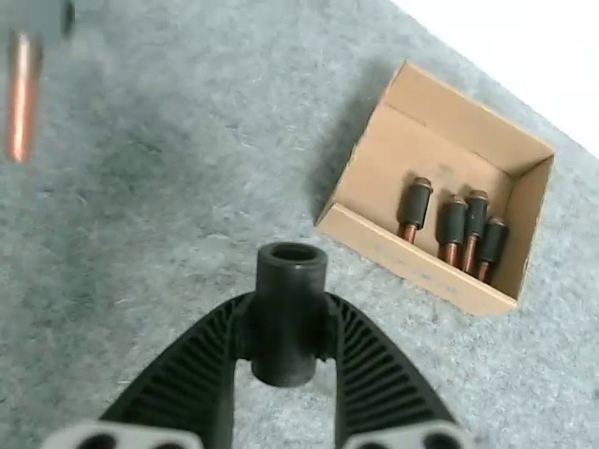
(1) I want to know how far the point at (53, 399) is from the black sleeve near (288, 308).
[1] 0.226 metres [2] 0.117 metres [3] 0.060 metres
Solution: 1
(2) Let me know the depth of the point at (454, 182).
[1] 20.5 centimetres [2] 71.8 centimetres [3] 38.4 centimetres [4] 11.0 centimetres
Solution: 3
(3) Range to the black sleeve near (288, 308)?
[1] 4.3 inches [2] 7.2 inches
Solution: 1
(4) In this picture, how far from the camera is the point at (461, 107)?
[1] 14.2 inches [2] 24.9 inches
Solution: 1
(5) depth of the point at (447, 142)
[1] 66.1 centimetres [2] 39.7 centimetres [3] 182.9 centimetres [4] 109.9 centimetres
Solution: 2
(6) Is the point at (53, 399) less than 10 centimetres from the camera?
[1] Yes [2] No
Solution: 2
